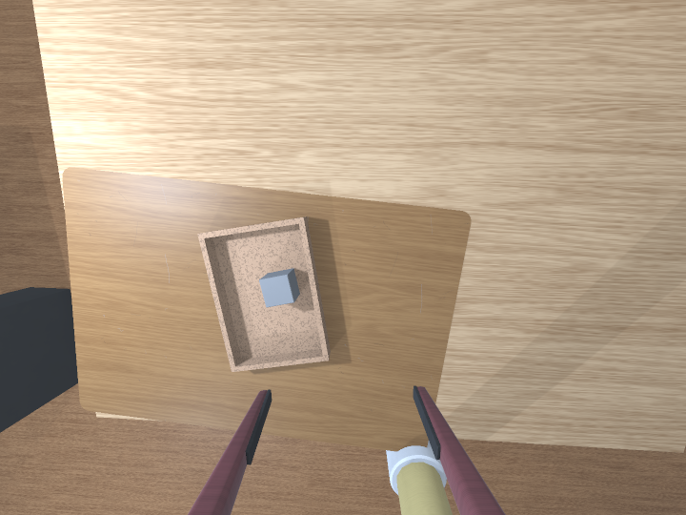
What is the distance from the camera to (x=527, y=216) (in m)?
0.373

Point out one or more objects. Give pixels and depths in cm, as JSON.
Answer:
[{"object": "block", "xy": [279, 287], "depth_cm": 36.2}, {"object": "tray", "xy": [244, 301], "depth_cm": 41.0}]

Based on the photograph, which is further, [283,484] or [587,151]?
[283,484]

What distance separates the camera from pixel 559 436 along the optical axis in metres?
0.431

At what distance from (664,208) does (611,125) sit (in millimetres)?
135

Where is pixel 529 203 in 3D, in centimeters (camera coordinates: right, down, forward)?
(25.2, -7.3, 37.0)

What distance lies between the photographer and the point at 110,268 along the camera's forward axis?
1.353ft

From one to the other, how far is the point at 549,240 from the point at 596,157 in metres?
0.118

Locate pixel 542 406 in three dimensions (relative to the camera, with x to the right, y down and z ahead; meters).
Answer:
(0.310, 0.231, 0.423)

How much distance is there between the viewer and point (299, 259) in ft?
1.293

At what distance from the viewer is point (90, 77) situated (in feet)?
1.197

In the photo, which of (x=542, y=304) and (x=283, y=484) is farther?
(x=283, y=484)

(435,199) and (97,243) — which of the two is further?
(97,243)

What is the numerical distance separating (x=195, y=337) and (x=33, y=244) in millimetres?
1390

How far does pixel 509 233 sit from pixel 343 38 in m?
0.335

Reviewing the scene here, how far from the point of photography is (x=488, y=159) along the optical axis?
0.362 metres

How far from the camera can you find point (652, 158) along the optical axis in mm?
353

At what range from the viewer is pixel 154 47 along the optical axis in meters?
0.355
